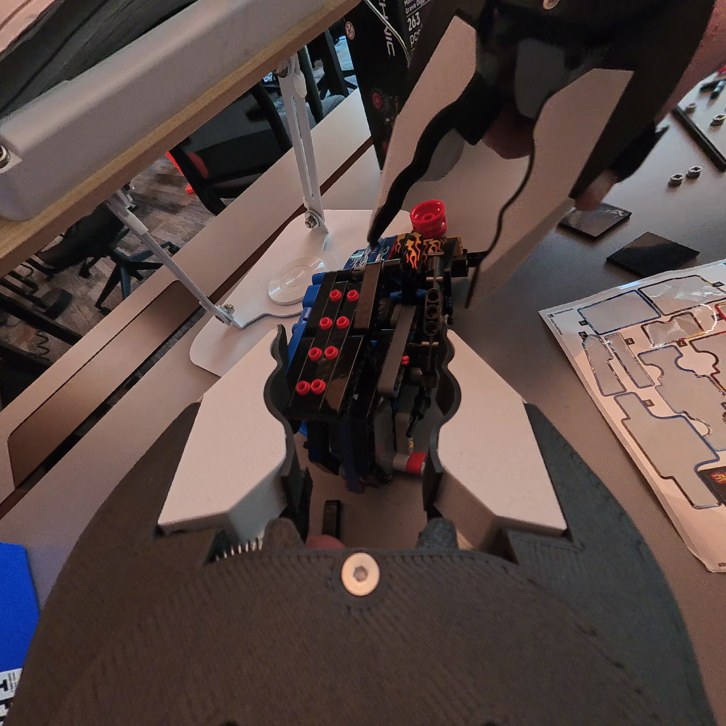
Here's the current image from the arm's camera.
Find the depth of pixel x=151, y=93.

In this image, the depth of pixel x=151, y=93 is roughly 134 mm.

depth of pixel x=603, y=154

Seen from the camera, pixel x=603, y=154 lies at a depth of 116 mm.

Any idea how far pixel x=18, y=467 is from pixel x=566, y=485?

The distance separating pixel x=18, y=467 and pixel x=566, y=485 is roughly 463 mm.

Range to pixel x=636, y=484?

Along the camera's viewing axis, pixel x=636, y=484 is 141 mm out.

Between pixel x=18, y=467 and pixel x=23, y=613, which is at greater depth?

Between pixel x=18, y=467 and pixel x=23, y=613, the object deeper in the scene is pixel x=18, y=467.

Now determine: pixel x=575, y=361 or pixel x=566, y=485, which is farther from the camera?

Measured from the camera, the farther of pixel x=575, y=361 and pixel x=566, y=485 is pixel x=575, y=361.

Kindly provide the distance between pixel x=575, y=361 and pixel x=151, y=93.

The straight-line distance between pixel x=575, y=361 and pixel x=151, y=93 is 251 mm.

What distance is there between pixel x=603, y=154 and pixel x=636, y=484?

In the real scene, pixel x=603, y=154 and pixel x=636, y=484 are separated by 143 mm, point to point.

